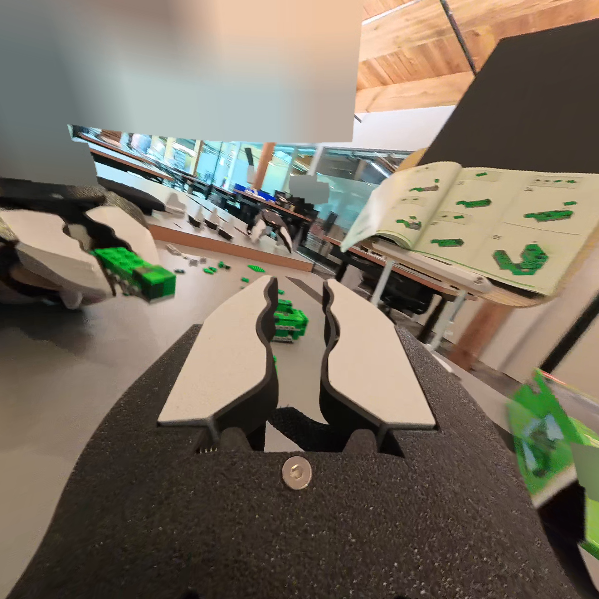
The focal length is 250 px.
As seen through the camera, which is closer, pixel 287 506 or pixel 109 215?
pixel 287 506

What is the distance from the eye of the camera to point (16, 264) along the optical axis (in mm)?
154

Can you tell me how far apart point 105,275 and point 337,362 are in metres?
0.147

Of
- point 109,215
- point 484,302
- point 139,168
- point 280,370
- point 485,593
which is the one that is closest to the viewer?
point 485,593

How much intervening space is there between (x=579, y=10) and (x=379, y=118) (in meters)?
2.629

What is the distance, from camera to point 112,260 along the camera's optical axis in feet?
0.484

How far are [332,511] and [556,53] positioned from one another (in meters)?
0.701

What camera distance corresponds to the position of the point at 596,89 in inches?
14.16

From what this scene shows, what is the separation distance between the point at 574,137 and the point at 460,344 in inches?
87.53

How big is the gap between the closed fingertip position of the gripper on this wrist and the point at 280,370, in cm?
15.9

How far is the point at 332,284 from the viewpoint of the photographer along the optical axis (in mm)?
119

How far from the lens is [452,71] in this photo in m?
3.610

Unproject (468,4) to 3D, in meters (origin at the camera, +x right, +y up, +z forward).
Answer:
(1.705, 2.977, 2.536)

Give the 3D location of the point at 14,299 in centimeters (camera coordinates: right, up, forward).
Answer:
(-23.2, 0.0, 20.4)

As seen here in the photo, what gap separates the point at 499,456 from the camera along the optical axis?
56 millimetres

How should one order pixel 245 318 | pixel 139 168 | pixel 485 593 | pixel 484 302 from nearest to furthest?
1. pixel 485 593
2. pixel 245 318
3. pixel 484 302
4. pixel 139 168

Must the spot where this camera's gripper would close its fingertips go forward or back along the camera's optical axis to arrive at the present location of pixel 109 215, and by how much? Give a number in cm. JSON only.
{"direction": "forward", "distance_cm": 4.8}

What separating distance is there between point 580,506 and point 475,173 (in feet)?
1.456

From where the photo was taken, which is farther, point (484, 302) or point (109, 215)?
point (484, 302)

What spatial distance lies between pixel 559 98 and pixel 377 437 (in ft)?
1.978

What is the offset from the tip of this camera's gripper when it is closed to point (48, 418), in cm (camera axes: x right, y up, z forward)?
(-14.7, -7.9, 0.4)

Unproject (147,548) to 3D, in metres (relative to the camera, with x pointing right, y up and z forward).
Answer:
(-0.024, -0.040, 0.040)

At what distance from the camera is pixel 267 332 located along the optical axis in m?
0.102

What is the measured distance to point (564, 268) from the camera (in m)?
0.313

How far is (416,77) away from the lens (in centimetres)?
403.4

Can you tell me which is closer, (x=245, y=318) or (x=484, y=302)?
(x=245, y=318)

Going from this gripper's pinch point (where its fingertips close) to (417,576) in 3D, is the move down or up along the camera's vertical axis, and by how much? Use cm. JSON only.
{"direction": "down", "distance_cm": 5.1}
